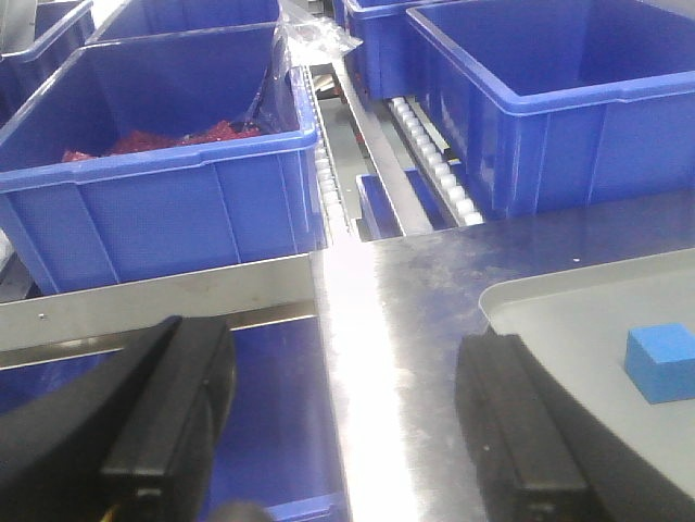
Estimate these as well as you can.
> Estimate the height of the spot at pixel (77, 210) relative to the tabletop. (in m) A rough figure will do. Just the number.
0.10
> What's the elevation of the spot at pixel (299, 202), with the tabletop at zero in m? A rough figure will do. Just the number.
0.06
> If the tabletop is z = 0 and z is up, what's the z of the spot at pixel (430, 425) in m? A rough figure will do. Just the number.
0.00
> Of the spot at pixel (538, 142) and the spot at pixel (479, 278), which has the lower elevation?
spot at pixel (479, 278)
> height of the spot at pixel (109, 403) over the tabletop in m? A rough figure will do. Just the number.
0.24
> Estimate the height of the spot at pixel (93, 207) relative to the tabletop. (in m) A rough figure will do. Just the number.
0.10
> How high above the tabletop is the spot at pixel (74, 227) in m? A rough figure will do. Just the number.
0.08
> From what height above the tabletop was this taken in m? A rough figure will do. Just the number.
0.29
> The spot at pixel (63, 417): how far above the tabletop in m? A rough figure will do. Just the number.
0.24
